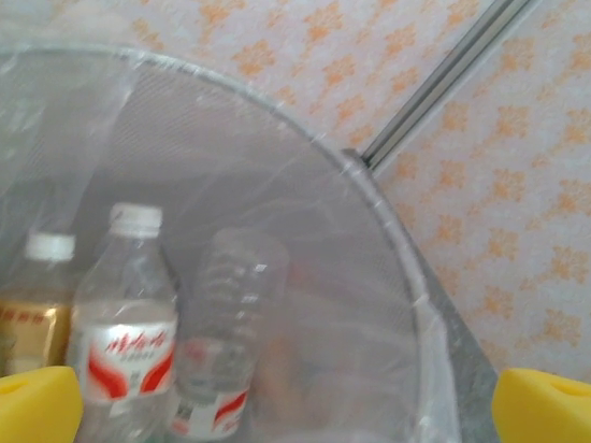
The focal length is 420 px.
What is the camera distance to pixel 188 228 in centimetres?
32.7

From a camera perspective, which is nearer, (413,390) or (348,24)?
(413,390)

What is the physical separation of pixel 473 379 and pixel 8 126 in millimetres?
631

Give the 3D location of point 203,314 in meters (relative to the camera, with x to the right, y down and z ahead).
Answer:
(-0.066, 0.066, 0.297)

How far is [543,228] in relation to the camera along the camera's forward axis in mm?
619

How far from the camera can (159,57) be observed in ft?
0.780

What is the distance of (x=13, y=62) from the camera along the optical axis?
7.58 inches

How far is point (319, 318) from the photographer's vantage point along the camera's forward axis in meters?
0.276

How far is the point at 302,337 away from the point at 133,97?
18.7 cm

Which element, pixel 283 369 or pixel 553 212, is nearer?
pixel 283 369

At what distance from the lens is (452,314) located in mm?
667

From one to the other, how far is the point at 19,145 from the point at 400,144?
0.673 m

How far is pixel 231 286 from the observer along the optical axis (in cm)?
28.7

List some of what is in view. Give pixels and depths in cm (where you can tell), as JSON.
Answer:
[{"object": "bin", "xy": [372, 219], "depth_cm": 25.3}, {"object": "upended clear bottle", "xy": [227, 327]}]

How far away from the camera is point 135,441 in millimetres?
280

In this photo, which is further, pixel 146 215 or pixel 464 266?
pixel 464 266

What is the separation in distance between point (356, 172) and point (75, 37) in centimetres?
17.1

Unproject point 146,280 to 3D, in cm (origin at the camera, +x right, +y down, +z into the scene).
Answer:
(-10.0, 3.9, 27.8)
